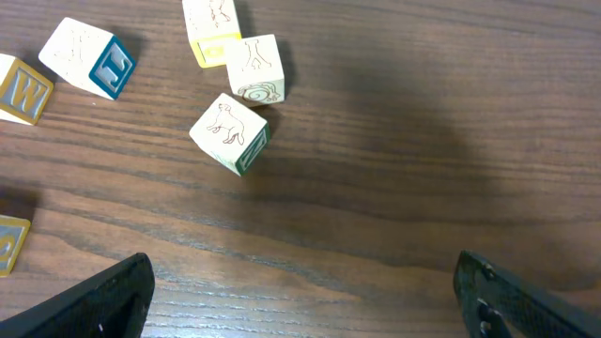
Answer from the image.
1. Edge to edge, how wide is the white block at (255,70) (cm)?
2.9 cm
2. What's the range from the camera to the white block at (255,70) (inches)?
6.6 in
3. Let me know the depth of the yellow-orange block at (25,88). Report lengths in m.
0.174 m
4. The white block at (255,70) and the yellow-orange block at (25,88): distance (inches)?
5.3 in
